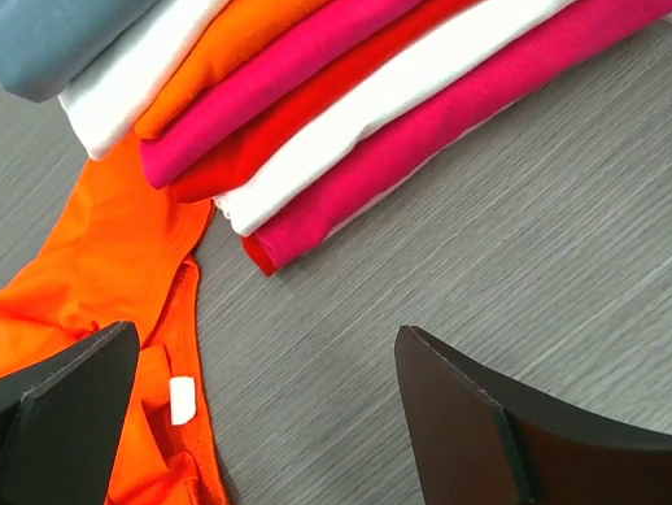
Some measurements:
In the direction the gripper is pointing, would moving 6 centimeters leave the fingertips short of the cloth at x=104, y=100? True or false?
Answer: True
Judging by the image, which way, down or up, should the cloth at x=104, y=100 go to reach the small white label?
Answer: down
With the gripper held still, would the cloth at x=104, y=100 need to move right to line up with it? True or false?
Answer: True
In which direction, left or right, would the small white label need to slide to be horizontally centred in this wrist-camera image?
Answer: right
